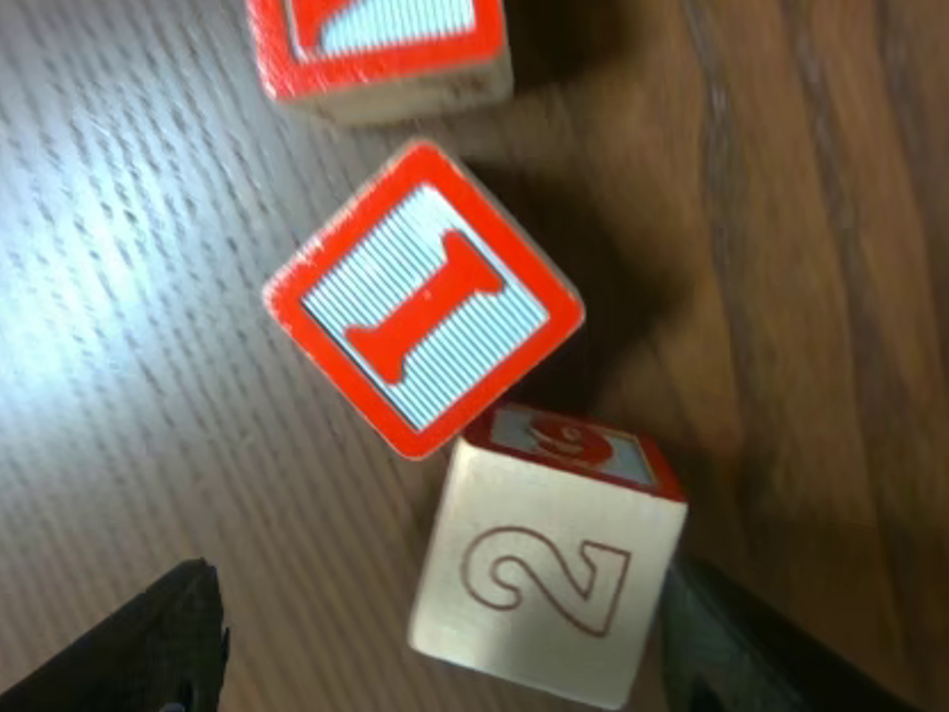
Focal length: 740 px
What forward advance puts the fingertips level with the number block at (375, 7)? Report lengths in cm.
2.3 centimetres

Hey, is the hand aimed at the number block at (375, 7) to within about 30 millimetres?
no

